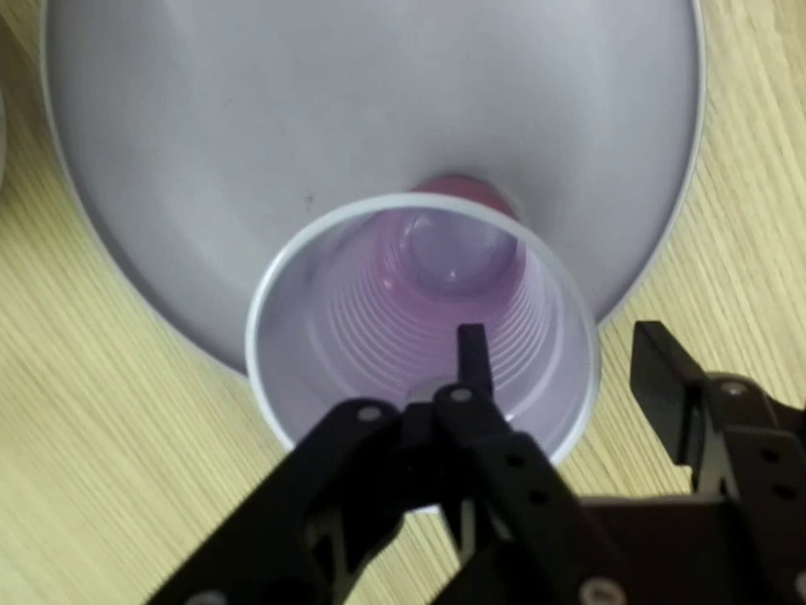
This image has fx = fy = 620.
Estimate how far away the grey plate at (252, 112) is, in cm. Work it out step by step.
Real span ≈ 26.4 cm
Edges: (73, 186), (685, 186)
Span in the image = 685 − 73 = 612 px
Depth = focal length × real span ÷ span in the image = 620 × 26.4 ÷ 612 = 26.7 cm
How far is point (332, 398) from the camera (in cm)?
18.6
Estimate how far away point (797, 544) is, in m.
0.076
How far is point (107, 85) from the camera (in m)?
0.262
